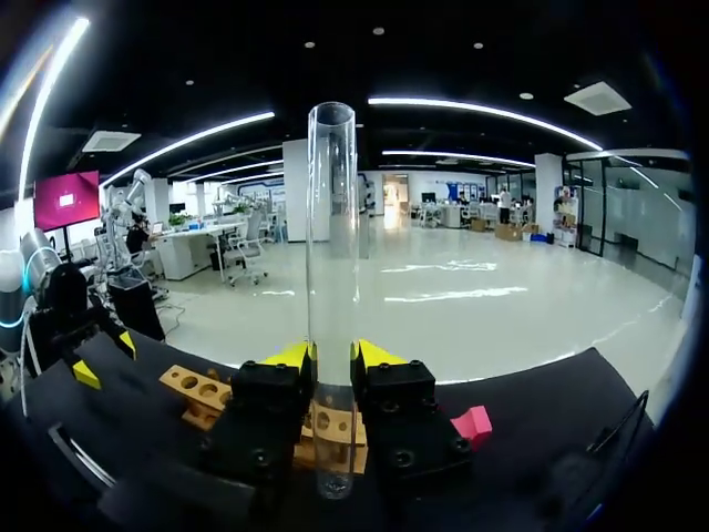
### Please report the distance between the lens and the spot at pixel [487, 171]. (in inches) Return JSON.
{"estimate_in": 206.0}

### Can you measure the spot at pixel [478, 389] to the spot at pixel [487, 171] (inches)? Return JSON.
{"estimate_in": 268.4}

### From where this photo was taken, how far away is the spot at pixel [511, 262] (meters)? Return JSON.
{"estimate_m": 3.281}

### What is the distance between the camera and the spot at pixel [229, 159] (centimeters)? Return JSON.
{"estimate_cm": 492.5}

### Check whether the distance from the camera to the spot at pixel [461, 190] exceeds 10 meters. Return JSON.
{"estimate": false}

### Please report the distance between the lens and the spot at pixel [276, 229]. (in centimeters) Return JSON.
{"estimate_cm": 523.1}

